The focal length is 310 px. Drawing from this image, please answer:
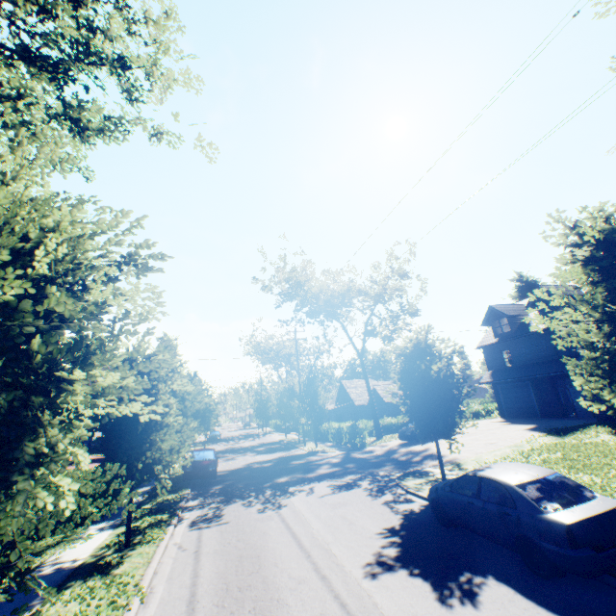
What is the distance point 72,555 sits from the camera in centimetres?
904

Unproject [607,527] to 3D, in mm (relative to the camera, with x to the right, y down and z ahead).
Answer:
(5506, 4039, 5656)

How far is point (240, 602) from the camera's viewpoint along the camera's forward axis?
20.2 ft

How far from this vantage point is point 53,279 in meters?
3.50

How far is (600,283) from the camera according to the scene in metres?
6.39

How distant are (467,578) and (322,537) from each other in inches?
157

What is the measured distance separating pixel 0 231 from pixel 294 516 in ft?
37.2

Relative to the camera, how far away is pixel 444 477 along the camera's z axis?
38.8 feet

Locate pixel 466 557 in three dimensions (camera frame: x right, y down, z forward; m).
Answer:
(3.58, 5.64, 6.96)

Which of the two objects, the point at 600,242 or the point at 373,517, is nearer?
the point at 600,242

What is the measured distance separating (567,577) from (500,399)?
2750 cm

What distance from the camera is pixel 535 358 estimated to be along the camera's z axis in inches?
1030

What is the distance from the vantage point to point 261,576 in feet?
23.1

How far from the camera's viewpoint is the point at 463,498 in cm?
793

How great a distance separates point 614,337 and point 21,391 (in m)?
9.32

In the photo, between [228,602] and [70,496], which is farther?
[228,602]

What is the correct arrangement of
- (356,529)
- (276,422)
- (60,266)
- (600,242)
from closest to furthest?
1. (60,266)
2. (600,242)
3. (356,529)
4. (276,422)

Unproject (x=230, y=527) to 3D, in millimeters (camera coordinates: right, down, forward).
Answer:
(-2598, 7375, 10328)

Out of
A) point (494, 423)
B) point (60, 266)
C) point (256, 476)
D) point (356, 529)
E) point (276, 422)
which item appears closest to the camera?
point (60, 266)

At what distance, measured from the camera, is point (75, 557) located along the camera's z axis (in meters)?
8.88

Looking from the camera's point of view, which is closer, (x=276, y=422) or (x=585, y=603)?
(x=585, y=603)

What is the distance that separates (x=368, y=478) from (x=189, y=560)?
9.29 metres

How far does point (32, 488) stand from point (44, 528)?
785 mm
